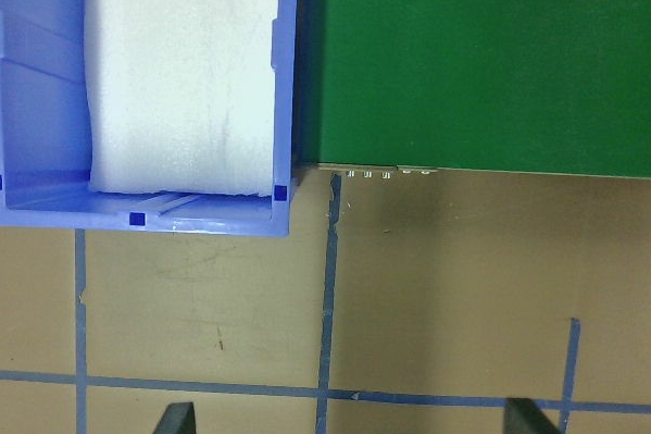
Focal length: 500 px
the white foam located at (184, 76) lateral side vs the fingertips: Left.
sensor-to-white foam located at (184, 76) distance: 42.3 cm.
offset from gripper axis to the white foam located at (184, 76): 11.7 cm left and 15.7 cm up.
